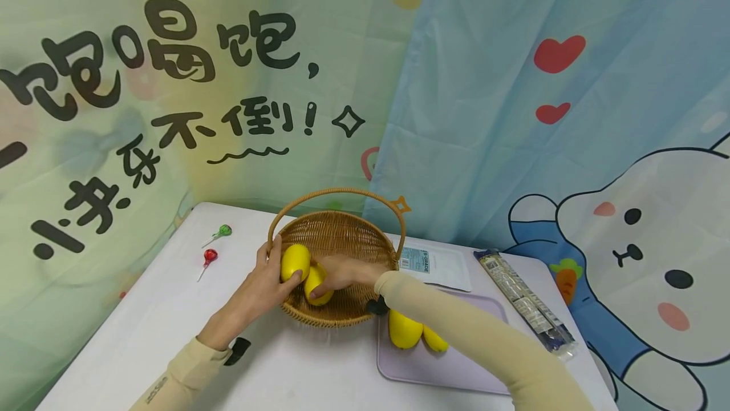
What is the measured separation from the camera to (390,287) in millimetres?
417

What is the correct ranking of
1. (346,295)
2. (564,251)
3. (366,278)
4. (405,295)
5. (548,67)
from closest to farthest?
(405,295) < (366,278) < (548,67) < (346,295) < (564,251)

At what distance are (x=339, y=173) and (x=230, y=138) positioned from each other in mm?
266

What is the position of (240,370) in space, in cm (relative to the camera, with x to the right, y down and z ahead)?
(-20.0, 31.9, 49.1)

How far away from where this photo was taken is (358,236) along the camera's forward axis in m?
0.679

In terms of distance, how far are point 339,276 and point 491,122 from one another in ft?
1.388

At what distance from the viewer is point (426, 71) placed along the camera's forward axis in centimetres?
50.1

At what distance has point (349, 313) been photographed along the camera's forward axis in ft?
1.892

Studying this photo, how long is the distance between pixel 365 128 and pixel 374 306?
0.401 metres

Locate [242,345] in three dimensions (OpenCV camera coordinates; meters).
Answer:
(-0.177, 0.243, 0.441)

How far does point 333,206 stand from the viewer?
79.9cm

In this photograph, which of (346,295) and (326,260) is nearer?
(326,260)

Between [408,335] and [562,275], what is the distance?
521 millimetres

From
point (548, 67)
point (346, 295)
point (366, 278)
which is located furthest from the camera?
point (346, 295)

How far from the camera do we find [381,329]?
0.573m

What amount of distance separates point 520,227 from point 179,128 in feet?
2.847

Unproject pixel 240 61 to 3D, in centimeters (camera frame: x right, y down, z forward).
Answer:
(-20.9, -29.3, 51.3)

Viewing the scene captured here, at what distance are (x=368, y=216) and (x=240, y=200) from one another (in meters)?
0.357

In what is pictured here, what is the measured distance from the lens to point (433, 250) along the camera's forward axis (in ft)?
2.466

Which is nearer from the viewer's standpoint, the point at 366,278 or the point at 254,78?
the point at 366,278

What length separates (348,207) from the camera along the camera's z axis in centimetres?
80.7

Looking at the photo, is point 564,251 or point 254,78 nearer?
point 254,78

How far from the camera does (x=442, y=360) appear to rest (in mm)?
546
